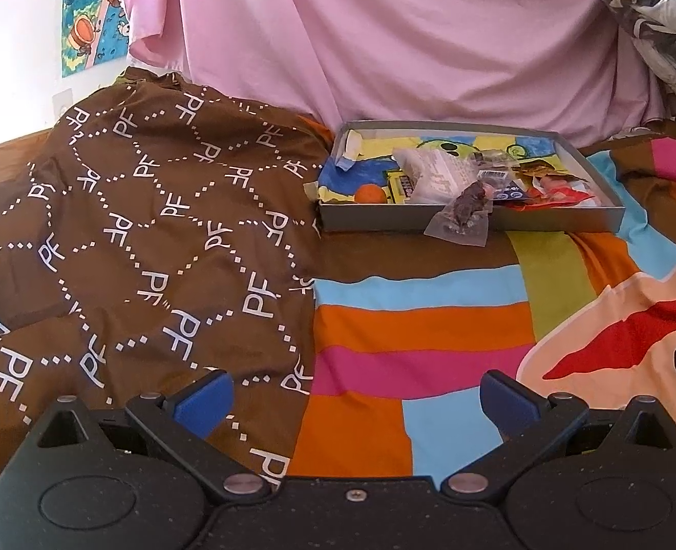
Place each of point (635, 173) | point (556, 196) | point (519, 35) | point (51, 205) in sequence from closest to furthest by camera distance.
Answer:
point (51, 205), point (556, 196), point (635, 173), point (519, 35)

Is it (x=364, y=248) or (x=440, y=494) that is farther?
(x=364, y=248)

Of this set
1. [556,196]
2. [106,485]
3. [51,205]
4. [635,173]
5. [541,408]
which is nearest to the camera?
[106,485]

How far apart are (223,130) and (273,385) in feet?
0.95

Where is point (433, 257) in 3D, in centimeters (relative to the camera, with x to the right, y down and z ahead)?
(9.4, -1.8, 37.1)

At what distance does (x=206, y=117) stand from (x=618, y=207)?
0.48 m

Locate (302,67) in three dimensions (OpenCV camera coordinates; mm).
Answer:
(-57, -316, 523)

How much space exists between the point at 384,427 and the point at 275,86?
51.7cm

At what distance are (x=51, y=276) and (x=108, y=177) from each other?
0.427ft

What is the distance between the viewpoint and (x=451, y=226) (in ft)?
1.07

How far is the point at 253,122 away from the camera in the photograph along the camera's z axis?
0.40 m

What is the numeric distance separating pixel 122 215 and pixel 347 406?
26.6 centimetres

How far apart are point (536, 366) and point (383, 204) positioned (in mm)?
214

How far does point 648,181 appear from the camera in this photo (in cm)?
36.4

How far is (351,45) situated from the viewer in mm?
518

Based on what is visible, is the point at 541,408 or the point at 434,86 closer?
the point at 541,408

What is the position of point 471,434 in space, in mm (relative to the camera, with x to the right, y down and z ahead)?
(87, 105, 226)

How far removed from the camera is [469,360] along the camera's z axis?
288mm

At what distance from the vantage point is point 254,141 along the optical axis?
428 millimetres

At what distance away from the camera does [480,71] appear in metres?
0.52

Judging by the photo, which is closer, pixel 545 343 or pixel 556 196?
pixel 545 343

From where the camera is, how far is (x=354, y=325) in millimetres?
312

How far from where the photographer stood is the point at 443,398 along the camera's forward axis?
10.31 inches
